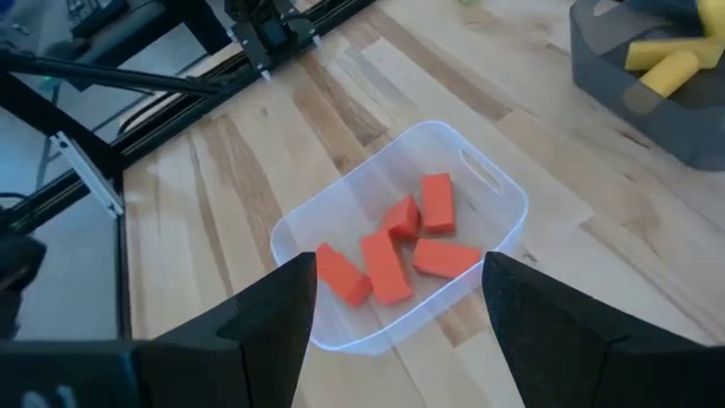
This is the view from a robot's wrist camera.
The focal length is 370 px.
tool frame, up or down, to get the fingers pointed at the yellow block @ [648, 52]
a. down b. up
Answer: b.
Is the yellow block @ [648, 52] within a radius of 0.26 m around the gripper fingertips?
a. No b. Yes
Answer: a.
